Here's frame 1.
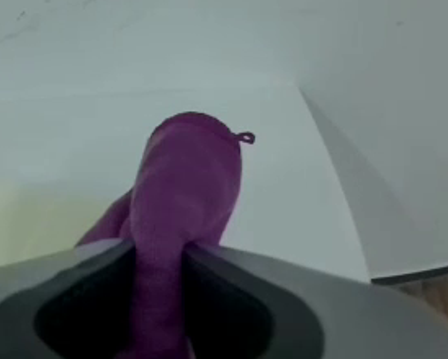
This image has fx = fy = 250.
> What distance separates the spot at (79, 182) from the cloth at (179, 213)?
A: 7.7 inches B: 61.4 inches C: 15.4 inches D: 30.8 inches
A
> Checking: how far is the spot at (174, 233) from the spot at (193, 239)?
0.4 inches
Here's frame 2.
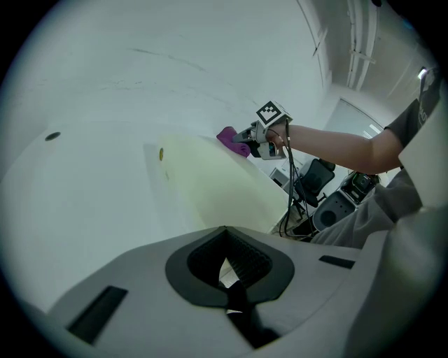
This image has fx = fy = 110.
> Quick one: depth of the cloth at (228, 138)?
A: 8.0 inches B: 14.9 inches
B
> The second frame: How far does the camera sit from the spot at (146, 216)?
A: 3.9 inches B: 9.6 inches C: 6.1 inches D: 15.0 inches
C
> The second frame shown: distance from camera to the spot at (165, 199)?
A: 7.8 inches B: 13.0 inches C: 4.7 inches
A
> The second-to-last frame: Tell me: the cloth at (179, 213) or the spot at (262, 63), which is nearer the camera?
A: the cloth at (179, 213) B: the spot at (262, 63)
A
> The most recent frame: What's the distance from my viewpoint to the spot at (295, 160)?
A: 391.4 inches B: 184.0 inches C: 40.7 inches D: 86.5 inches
D
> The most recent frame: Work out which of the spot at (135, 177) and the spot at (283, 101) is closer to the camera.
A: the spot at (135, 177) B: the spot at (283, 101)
A
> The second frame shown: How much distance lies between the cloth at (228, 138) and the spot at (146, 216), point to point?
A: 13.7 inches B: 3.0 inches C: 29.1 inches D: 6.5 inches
A
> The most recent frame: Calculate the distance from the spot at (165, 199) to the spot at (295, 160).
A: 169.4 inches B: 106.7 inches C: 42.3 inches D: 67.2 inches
B
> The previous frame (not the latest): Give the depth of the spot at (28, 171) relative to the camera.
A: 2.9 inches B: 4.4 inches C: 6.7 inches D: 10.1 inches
D
